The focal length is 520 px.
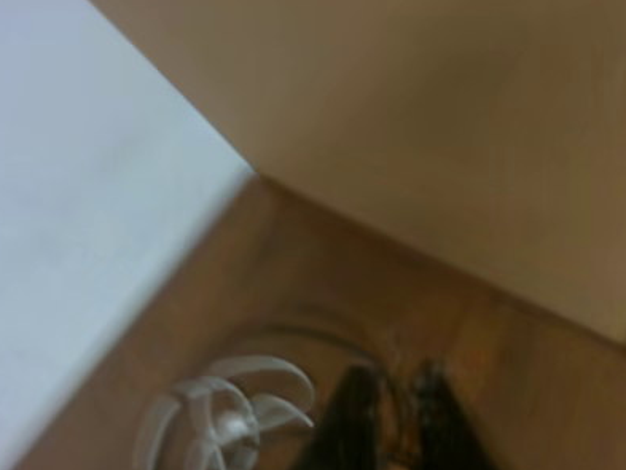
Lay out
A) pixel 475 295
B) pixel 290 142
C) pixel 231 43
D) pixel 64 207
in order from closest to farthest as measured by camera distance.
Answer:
pixel 231 43 → pixel 475 295 → pixel 290 142 → pixel 64 207

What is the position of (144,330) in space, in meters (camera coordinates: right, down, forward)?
(-0.162, 0.093, 0.531)

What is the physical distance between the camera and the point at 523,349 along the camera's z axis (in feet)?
1.18

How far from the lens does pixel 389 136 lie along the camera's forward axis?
0.30 meters

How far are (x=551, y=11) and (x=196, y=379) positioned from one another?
16.47 inches

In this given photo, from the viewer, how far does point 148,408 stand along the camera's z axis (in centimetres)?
48.1

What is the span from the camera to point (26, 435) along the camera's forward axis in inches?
20.55

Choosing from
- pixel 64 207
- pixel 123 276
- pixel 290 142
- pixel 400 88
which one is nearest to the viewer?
pixel 400 88

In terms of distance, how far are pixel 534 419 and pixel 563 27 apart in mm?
276

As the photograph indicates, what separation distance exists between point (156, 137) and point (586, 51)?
41.7 cm

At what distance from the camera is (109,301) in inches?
20.92

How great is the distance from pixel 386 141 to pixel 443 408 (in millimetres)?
247

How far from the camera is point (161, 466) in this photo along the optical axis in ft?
1.46

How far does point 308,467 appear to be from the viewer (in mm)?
62

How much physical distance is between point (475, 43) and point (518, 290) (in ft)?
0.78

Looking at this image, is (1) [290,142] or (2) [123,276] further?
(2) [123,276]

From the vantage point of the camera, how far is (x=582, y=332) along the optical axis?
348 millimetres

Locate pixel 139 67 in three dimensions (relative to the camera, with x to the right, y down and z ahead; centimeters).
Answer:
(-14.7, -14.4, 46.3)

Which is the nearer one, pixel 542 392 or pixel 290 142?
pixel 542 392

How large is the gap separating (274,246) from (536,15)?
0.38 meters

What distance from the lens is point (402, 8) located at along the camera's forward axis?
7.67 inches

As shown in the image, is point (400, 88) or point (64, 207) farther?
point (64, 207)

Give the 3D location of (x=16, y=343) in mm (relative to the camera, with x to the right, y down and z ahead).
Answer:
(-253, 93, 484)
